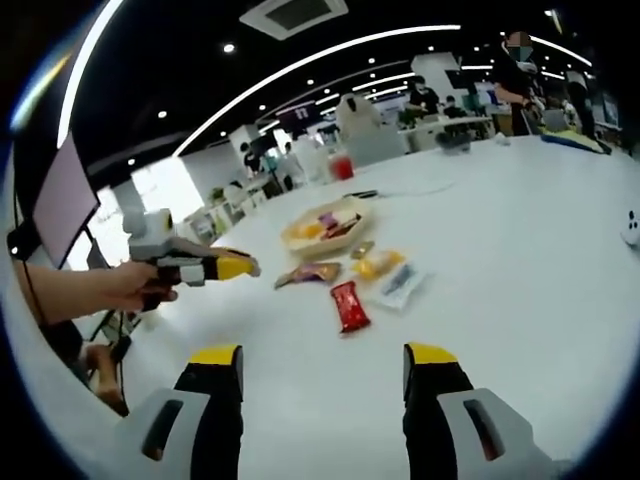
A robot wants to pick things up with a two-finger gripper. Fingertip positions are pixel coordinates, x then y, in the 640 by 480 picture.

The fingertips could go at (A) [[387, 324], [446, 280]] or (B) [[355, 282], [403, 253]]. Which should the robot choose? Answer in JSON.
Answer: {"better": "B", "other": "misses"}

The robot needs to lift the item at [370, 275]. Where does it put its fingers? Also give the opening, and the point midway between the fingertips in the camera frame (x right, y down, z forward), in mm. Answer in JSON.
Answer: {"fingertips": [[356, 285], [404, 253]], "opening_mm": 84, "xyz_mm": [78, 28, 278]}

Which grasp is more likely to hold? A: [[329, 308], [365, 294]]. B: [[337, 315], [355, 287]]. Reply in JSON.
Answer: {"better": "A", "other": "too_narrow"}

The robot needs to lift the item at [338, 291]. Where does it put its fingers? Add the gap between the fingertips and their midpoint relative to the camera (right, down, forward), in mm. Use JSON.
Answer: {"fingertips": [[330, 313], [367, 298]], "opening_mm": 49, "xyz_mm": [30, 70, 247]}

